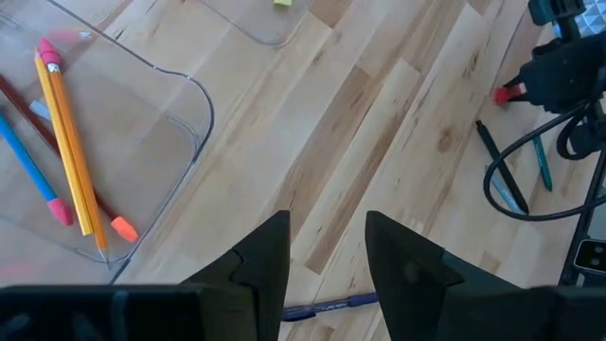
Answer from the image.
<question>Figure out whether the blue pen at (299, 313) lies left or right of the hand. Return JSON.</question>
<answer>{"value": "left"}</answer>
<question>In this image, is the orange pencil at (89, 217) less than 60 cm from the tips of the fingers? Return JSON.</question>
<answer>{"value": true}</answer>
<question>Sideways move to line up with the blue pencil at (58, 206), please. (in cm) Return JSON. Use signs: + is left.</question>
<answer>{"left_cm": 22}</answer>
<question>wrist cam: the blue pen at (299, 313) above or below the jaws' center line, how far
(in cm) Return JSON. Positive means up.</question>
<answer>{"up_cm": -19}</answer>
<question>would 30 cm of forward travel leave the gripper short of the blue pencil at (58, 206)
Return JSON.</question>
<answer>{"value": false}</answer>
<question>Quick check: fingertips to the blue pen at (299, 313), along the approach axis, how far (cm)? Return JSON.</question>
<answer>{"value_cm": 15}</answer>
